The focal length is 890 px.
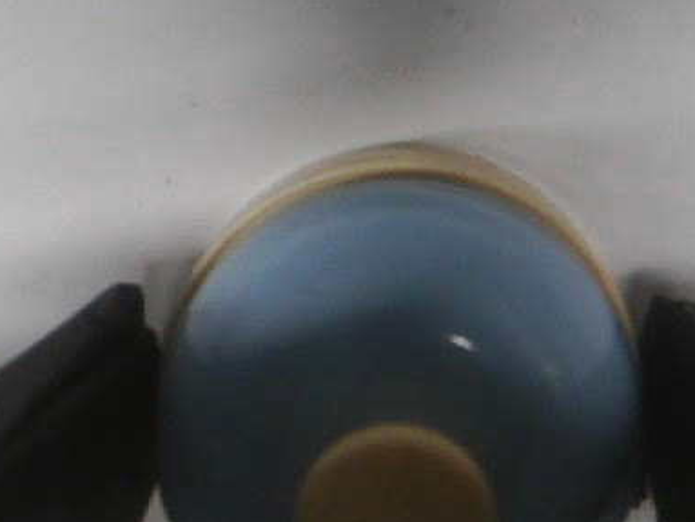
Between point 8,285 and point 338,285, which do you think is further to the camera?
point 8,285

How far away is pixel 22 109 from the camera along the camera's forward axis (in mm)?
128

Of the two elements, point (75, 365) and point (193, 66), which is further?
point (193, 66)

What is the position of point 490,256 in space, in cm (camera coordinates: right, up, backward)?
(1.6, 0.0, -9.8)

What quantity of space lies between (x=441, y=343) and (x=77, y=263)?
0.204 ft

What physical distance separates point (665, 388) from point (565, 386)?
0.070 feet

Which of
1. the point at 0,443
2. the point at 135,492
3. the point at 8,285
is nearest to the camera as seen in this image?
the point at 0,443

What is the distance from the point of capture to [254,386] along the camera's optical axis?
0.10 m

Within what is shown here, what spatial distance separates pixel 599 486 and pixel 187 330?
0.05m

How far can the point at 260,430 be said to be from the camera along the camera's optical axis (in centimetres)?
9.7

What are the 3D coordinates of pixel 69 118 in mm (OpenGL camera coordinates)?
(-39, 20, -128)

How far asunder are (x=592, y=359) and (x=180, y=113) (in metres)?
0.07

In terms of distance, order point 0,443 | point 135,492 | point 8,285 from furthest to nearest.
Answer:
point 8,285, point 135,492, point 0,443

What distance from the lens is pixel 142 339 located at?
0.365 feet

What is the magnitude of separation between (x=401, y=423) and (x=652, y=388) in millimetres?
40

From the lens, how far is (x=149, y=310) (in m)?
0.13

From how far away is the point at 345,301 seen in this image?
3.78 inches

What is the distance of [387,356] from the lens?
0.10 meters

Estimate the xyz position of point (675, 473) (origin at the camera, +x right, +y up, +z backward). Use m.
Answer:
(0.040, -0.026, -0.109)

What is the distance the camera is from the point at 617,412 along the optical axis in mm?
102

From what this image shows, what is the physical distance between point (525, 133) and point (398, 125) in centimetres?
1.8

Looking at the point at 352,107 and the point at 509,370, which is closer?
the point at 509,370

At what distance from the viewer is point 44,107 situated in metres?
0.13
